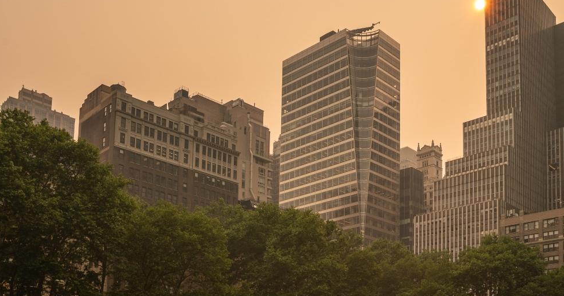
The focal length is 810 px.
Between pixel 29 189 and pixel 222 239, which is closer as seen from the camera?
pixel 29 189

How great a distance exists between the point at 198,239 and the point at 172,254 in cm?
284

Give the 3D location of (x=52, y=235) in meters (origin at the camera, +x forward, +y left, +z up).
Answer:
(72.55, 20.47, -7.79)

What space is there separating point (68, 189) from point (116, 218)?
16.1 feet

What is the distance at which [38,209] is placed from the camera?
67037 millimetres

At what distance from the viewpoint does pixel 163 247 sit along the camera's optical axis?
253 ft

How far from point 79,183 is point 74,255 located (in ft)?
20.9

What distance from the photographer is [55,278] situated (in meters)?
68.8

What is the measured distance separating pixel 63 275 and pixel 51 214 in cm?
524

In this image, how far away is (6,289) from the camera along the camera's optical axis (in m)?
69.7

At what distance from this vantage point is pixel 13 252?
69.0 meters

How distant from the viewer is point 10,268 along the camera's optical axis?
68.6m

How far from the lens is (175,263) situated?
77228mm

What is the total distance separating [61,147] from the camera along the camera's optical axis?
72.0 meters

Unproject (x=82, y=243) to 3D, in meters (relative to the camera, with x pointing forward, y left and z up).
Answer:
(72.31, 17.70, -8.44)

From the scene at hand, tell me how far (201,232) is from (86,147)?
14.0m

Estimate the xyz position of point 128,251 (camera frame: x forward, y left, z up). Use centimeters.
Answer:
(7644, 1444, -974)

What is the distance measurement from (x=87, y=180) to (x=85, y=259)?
7631 millimetres

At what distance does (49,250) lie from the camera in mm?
70733
